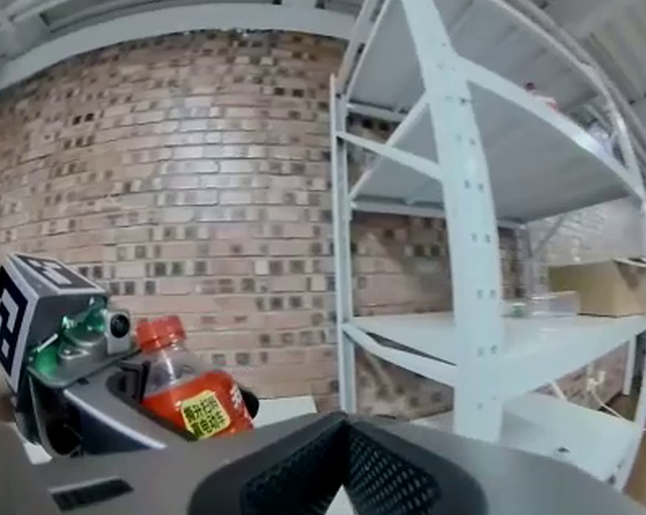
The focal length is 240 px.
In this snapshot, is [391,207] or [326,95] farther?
[326,95]

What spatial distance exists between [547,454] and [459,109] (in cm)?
90.2

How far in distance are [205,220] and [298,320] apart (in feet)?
1.545

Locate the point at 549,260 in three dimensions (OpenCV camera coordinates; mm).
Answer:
(1269, -18, 1072)

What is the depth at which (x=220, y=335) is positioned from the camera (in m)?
0.764

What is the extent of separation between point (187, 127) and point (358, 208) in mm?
728

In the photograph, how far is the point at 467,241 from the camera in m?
0.236

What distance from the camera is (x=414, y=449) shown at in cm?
5.9

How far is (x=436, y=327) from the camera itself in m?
0.535

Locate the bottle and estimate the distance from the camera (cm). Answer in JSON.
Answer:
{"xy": [189, 397], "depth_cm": 11.1}

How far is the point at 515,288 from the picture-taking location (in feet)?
3.289

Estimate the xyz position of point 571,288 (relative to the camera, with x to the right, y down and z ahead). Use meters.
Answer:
(0.675, 0.064, 0.479)

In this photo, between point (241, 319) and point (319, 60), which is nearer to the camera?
point (241, 319)

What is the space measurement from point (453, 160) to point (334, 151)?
68.1 centimetres

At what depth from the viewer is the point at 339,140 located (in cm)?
87.4

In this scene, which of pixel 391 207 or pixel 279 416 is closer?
pixel 279 416

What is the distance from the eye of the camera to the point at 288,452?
60mm

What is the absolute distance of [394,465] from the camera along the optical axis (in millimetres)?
57
